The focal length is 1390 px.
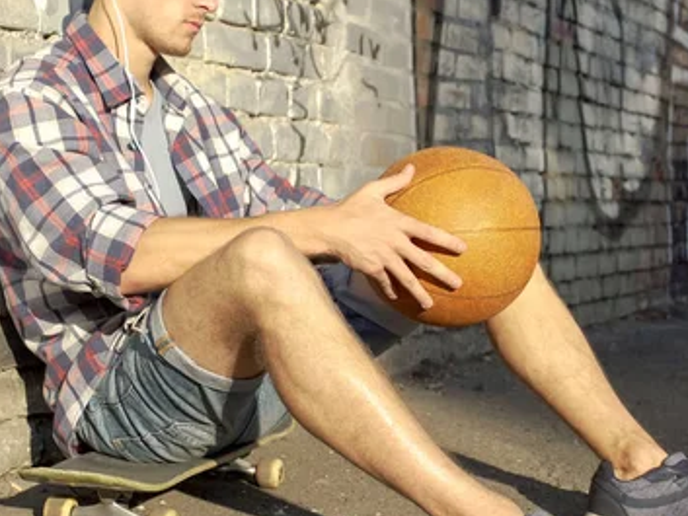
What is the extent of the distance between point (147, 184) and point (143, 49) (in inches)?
14.4

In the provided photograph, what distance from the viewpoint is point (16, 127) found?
3064 millimetres

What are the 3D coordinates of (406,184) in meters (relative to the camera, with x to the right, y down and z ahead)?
(0.13, -0.15, 2.90)

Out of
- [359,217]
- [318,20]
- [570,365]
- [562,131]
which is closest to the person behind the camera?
[359,217]

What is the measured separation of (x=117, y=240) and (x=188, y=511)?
886 mm

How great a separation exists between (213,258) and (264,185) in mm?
1004

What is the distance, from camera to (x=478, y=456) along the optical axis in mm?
4242

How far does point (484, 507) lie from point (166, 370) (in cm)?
78

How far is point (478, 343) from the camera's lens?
6.54 metres

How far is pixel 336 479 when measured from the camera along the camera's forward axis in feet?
12.7

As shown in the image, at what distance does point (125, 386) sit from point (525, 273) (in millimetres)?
909

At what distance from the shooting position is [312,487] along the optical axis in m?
3.79

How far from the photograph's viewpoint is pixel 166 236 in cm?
289

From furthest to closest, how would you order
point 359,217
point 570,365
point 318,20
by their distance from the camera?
point 318,20, point 570,365, point 359,217

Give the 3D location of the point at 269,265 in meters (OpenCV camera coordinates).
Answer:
(-0.14, 0.01, 2.65)

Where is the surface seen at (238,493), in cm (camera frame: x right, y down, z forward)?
(-28, 62, 369)

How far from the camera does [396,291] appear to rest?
113 inches

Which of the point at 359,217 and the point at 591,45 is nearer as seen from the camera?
the point at 359,217

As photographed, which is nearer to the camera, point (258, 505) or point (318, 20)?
point (258, 505)

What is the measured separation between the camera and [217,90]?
455 cm

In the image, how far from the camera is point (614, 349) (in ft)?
23.4

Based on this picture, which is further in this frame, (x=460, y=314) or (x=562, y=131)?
(x=562, y=131)

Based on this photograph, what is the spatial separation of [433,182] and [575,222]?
16.6 ft
